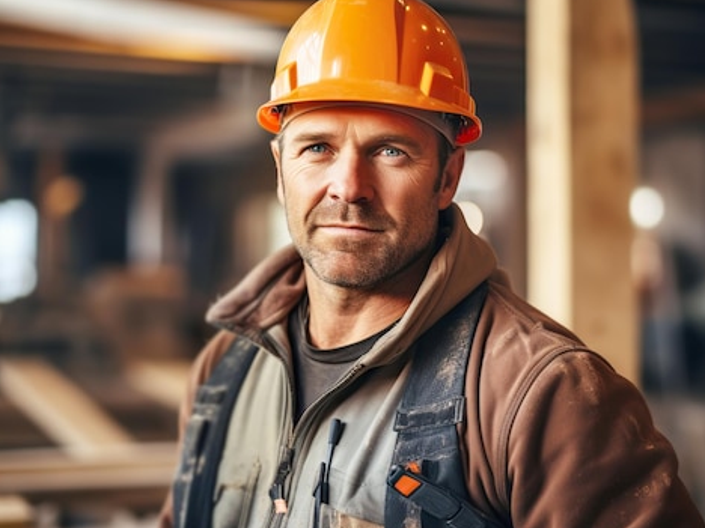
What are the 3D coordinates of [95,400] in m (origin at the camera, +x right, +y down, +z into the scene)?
(-2.14, 1.14, 8.45)

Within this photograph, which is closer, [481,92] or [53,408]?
[53,408]

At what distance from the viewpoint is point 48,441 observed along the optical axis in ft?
26.9

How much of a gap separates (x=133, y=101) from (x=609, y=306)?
38.2 ft

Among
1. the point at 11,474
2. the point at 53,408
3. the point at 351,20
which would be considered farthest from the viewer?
the point at 53,408

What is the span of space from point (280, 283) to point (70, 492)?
253 centimetres

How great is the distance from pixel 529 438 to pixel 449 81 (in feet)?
2.44

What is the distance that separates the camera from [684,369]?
11.8m

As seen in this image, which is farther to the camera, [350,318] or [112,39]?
[112,39]

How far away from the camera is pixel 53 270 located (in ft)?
48.8

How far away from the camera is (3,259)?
19777 millimetres

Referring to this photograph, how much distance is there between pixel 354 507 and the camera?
6.01ft

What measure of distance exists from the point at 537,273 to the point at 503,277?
130 cm

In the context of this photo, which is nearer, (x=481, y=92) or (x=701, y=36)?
(x=701, y=36)

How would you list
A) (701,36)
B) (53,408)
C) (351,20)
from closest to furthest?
(351,20), (53,408), (701,36)

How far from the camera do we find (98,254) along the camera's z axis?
20141 mm

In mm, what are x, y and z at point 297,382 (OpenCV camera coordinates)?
(-116, 251, 2140)

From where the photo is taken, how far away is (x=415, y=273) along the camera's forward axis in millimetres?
2069

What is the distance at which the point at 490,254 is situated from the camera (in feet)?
6.72

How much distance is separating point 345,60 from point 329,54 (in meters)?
0.04

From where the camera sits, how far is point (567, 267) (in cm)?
318

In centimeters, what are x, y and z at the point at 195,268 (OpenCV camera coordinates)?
(-314, 9, 2026)

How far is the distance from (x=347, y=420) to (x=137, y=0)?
465 cm
